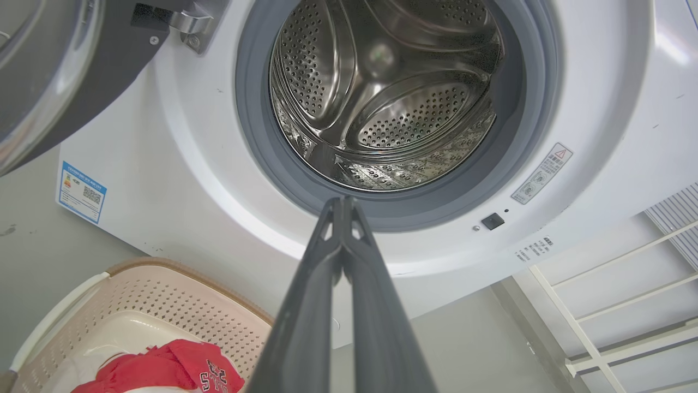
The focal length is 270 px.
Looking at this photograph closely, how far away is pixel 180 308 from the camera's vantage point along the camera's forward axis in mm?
423

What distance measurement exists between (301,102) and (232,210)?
1.317ft

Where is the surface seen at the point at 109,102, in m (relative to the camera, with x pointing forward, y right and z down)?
(0.239, -0.217, -0.079)

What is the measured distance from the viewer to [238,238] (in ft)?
1.36

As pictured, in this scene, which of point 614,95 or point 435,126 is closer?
point 614,95

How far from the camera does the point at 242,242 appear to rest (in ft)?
1.37

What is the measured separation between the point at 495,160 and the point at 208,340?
528mm

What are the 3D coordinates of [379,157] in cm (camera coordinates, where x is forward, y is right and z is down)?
(74.4, 9.0, -8.8)

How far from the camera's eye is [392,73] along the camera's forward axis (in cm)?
62.7

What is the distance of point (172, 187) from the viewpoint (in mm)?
371

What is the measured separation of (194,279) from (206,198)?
0.13 meters

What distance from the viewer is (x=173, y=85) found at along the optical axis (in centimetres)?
30.3

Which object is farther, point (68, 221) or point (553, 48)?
point (68, 221)

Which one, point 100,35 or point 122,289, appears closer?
point 100,35

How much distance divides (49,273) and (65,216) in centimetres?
10.1

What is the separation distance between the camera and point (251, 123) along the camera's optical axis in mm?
323

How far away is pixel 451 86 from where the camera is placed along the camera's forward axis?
0.64 m
